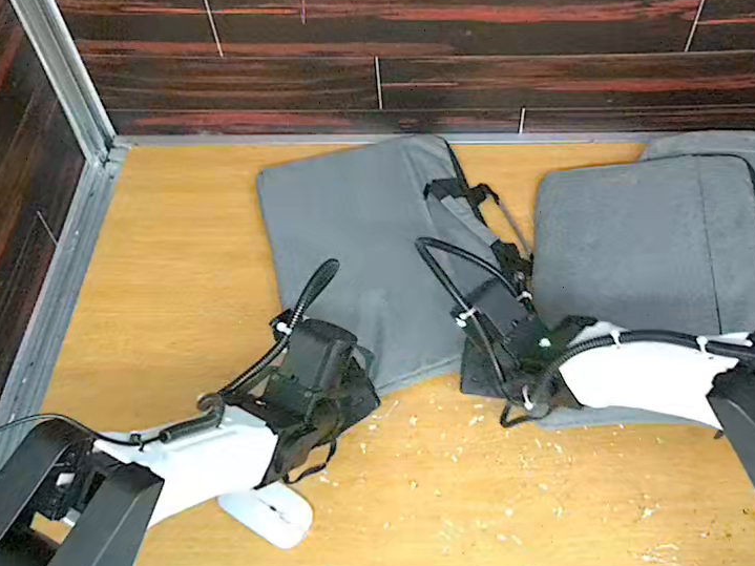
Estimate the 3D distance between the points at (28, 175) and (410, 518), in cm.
68.0
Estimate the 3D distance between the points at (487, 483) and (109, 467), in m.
0.495
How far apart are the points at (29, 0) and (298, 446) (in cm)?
72.4
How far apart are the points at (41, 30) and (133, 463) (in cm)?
78.8
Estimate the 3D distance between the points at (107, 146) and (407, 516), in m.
0.765
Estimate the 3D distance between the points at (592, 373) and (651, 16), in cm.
60.2
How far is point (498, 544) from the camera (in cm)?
83.8
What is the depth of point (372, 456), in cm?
90.0
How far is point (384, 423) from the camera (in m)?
0.925
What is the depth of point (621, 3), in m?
1.048
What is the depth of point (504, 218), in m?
1.122
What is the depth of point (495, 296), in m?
0.764
